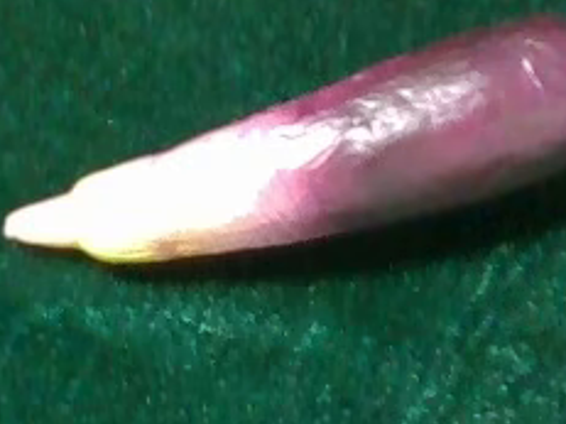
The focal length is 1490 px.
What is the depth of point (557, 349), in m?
0.43
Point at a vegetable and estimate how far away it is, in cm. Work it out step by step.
Position in the image: (449, 126)
Endpoints: (299, 99), (346, 230)
Size in the image = sqrt((346 - 299)^2 + (230 - 99)^2) = 139 px
Real size: about 3.8 cm
Distance = focal length * real size / size in the image = 1490 * 3.8 / 139 = 40.7 cm
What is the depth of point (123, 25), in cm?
43.7
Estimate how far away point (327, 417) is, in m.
0.43
